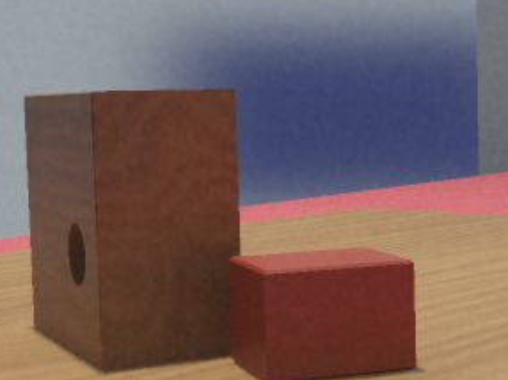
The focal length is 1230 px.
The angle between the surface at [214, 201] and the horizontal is 90°.
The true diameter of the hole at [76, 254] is 19 mm.
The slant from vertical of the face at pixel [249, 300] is 0°.
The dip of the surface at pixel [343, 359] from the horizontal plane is 90°.
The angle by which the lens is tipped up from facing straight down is 86°.
